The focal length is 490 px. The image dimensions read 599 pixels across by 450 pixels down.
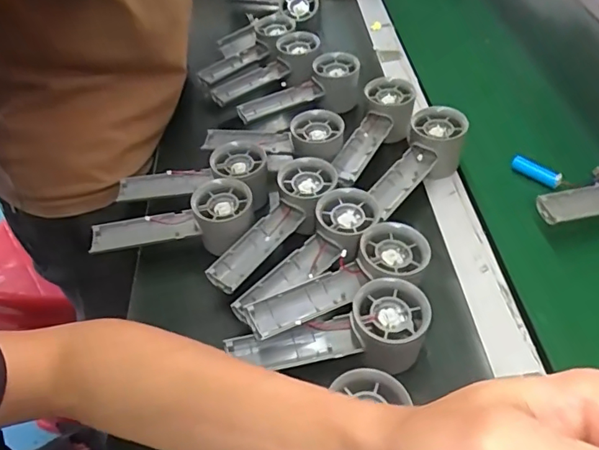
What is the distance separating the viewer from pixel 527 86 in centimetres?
117.6

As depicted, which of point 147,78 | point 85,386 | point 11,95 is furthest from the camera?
point 147,78

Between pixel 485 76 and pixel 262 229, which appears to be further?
pixel 485 76

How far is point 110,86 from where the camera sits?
20.21 inches

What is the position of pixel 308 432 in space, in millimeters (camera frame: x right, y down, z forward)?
(4, 91, 217)

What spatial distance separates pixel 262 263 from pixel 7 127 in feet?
0.97

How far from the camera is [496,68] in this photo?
1.14 metres

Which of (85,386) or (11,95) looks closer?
(85,386)

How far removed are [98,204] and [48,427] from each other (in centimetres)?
76.5

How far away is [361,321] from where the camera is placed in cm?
37.6

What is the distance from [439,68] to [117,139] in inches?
32.26

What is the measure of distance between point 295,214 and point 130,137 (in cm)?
21.2

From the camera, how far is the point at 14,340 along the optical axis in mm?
295

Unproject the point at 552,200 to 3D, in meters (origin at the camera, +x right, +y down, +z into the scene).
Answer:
(0.238, -0.023, 0.477)

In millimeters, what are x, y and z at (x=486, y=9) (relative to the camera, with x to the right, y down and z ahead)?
(377, -435, 1014)

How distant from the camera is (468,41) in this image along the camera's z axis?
1.07 m

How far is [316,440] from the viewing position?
8.41 inches

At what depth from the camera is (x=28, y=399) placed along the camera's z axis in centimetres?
27.9

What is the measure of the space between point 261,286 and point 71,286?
0.30m

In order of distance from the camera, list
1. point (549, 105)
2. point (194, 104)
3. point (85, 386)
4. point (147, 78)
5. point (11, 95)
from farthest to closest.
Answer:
1. point (549, 105)
2. point (194, 104)
3. point (147, 78)
4. point (11, 95)
5. point (85, 386)

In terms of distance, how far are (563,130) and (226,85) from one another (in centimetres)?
95.9

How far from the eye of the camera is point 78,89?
0.49m

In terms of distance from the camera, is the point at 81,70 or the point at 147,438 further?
the point at 81,70
